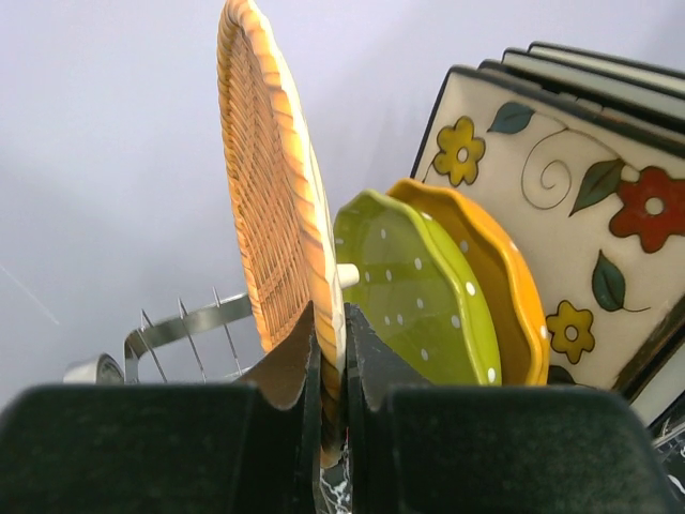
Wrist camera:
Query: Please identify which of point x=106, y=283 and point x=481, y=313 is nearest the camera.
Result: point x=481, y=313
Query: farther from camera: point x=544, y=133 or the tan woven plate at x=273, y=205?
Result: point x=544, y=133
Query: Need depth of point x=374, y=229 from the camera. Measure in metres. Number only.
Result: 0.290
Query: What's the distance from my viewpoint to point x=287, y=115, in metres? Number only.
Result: 0.099
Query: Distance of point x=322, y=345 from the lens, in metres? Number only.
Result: 0.102
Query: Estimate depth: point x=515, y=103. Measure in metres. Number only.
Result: 0.255
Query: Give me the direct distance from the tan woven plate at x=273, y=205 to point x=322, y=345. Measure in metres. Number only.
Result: 0.102
